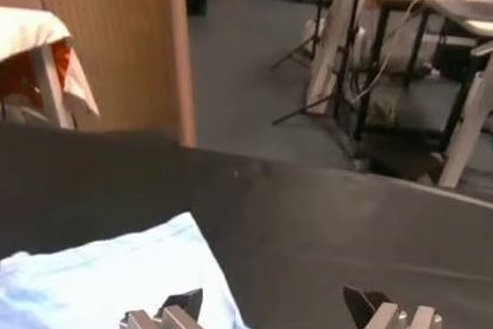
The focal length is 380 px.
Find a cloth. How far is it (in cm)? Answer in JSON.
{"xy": [80, 285], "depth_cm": 29.6}
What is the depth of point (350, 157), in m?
2.056
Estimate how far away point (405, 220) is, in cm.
38.3
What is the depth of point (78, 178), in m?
0.412
